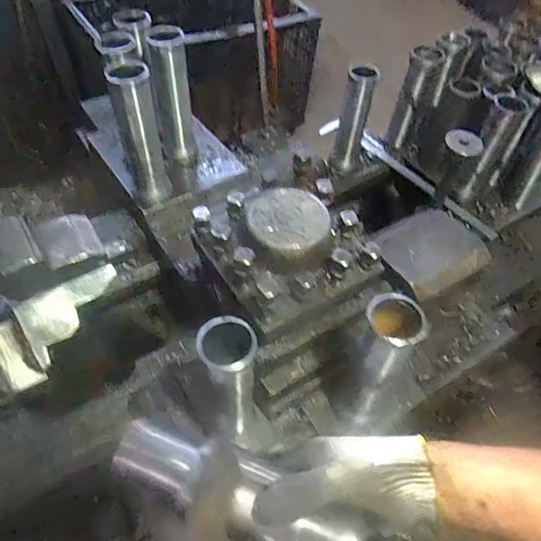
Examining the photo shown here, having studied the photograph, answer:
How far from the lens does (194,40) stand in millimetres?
1649

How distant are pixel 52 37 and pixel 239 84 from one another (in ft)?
2.881

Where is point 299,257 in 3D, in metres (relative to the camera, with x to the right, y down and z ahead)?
(0.027, -0.012, 0.434)

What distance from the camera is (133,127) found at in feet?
1.969

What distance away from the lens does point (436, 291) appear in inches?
23.03

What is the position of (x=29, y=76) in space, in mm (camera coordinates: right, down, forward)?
(-1038, -835, 1998)

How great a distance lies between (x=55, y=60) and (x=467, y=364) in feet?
6.831

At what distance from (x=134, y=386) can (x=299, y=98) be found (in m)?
1.655

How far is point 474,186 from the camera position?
0.806 metres

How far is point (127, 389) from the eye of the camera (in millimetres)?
591

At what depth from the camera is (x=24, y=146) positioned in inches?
81.93

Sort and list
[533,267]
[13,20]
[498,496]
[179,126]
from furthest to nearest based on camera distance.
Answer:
[13,20] → [533,267] → [179,126] → [498,496]

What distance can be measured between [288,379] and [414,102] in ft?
1.948

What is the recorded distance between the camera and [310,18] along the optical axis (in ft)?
5.842

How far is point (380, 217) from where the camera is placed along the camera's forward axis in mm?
1072

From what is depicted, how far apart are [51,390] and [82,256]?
0.510 m

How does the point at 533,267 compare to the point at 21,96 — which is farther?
the point at 21,96

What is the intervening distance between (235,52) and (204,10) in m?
0.478

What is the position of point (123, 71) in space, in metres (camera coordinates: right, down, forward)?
(-0.177, -0.240, 0.561)

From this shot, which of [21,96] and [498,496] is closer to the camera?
[498,496]

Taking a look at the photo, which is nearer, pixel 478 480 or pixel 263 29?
pixel 478 480

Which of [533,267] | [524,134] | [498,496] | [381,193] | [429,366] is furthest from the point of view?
[381,193]

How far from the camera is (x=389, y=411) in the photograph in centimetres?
56.3
